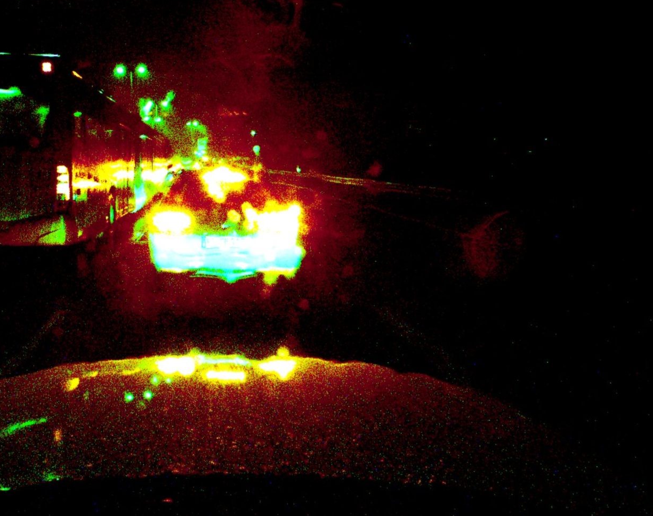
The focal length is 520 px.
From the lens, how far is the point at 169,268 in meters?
5.18

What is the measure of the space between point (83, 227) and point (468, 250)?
6218mm

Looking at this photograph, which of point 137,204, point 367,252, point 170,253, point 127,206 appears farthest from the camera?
point 137,204

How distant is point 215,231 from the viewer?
5.50m

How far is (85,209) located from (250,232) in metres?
3.14

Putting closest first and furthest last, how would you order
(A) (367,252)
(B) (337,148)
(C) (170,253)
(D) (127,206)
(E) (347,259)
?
1. (C) (170,253)
2. (E) (347,259)
3. (A) (367,252)
4. (D) (127,206)
5. (B) (337,148)

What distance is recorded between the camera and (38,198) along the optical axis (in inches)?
251

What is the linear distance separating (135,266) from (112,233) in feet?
8.94

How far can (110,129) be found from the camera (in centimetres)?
925

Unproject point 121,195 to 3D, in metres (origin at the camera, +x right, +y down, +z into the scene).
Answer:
(-4.36, -1.23, 10.61)

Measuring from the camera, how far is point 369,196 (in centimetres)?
2042

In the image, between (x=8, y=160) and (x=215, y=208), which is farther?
(x=8, y=160)

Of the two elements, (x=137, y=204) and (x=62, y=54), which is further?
(x=137, y=204)

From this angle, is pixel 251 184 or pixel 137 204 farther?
pixel 137 204

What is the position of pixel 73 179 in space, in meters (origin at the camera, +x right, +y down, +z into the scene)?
(-3.44, -0.99, 6.60)

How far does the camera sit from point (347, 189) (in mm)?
24977

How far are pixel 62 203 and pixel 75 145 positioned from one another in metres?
0.84

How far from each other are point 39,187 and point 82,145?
960 mm

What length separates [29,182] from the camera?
6305 millimetres

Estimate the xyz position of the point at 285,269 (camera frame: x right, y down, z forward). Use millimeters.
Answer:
(-431, 127, 5719)

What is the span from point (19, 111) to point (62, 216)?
1554mm

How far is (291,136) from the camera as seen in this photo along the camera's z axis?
61318 mm

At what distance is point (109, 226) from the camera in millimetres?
9499
